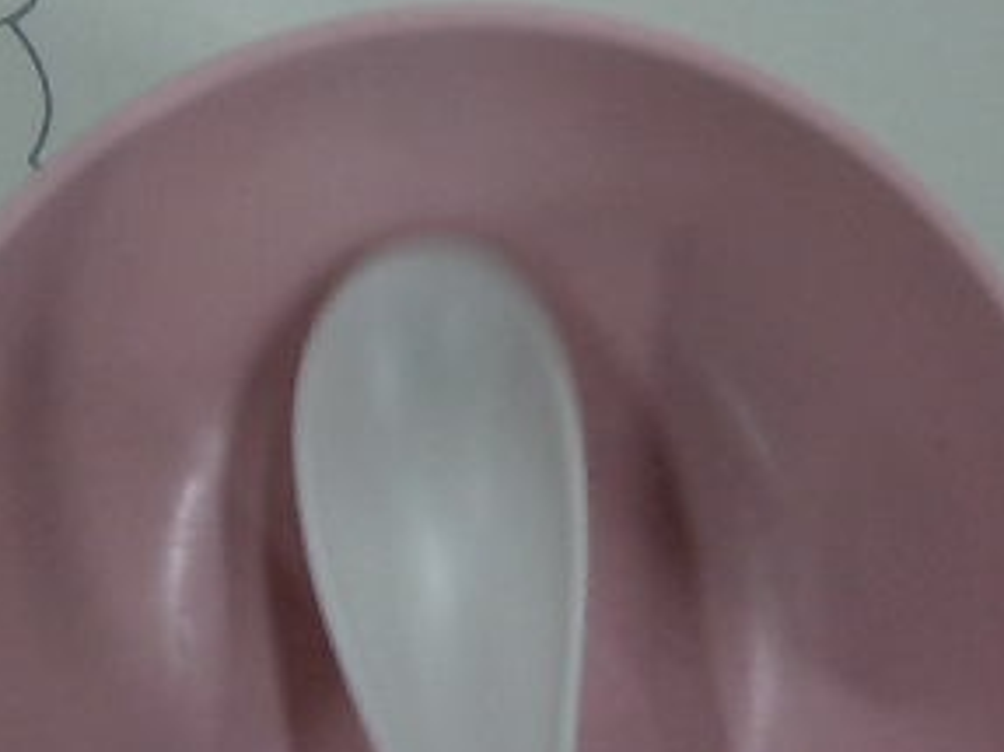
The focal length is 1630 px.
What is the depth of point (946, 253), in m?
0.178
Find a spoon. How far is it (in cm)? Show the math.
Position in the image: (442, 435)
Opposite edges: (338, 644), (583, 643)
Size in the image = √((583 − 338)² + (644 − 643)²) = 245 px
Physical size ≈ 3.1 cm
Distance from the camera = focal length × physical size ÷ size in the image = 1630 × 3.1 ÷ 245 = 20.6 cm
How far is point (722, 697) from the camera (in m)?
0.220
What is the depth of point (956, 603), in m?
0.192
